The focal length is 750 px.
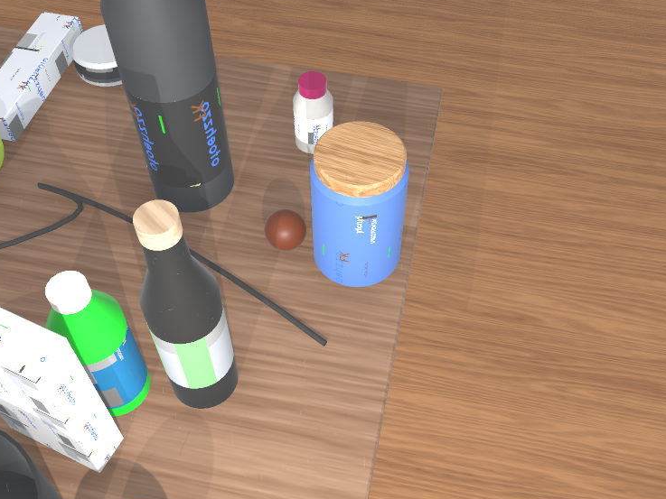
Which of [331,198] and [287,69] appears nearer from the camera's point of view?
[331,198]

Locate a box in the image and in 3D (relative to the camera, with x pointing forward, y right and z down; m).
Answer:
(41, 386), at (0.499, -0.195, 0.092)

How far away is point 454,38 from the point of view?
2317 millimetres

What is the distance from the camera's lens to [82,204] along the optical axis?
802 mm

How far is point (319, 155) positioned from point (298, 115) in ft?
0.60

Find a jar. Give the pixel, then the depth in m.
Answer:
(358,202), 0.630 m

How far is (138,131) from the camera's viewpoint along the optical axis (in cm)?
72.1

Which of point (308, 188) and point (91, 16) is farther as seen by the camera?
point (91, 16)

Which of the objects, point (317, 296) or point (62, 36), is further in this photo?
point (62, 36)

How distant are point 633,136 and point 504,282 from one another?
0.65 m

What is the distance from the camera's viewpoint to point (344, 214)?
64.2 cm

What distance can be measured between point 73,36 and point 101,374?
521 mm

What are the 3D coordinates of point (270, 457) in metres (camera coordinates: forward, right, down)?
(0.632, -0.053, 0.177)

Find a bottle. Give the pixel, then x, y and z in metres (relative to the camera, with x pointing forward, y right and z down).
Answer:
(312,110), at (0.794, -0.022, -0.149)

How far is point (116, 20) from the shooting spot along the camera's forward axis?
610 mm

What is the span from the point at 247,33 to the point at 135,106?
1.74 meters

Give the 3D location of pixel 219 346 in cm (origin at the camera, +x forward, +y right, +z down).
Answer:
(59.7, -9.1, 7.7)

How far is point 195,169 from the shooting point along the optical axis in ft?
2.44

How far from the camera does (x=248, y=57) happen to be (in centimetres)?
226.6

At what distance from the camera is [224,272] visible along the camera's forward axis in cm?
74.0
